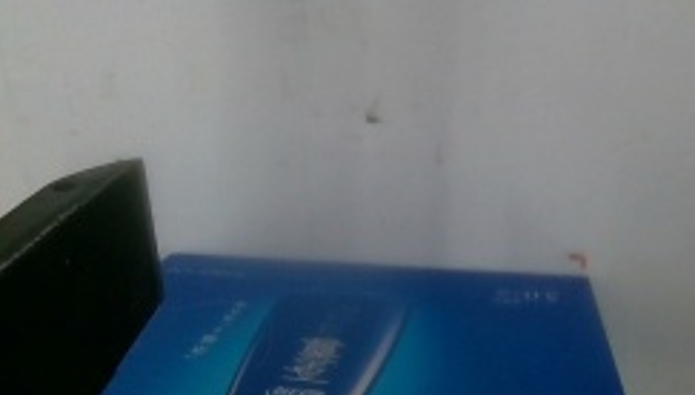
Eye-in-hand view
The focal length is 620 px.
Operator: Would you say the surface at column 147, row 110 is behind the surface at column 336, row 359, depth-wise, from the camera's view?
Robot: Yes.
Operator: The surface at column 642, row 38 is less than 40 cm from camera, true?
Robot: Yes.
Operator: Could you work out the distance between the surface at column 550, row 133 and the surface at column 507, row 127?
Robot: The distance is about 2.2 cm.
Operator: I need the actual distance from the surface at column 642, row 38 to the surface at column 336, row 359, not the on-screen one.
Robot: My estimate is 21.0 cm.
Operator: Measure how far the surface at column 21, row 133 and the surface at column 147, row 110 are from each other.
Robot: About 8.7 cm apart.
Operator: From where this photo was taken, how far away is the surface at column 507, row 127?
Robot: Around 31.9 cm.
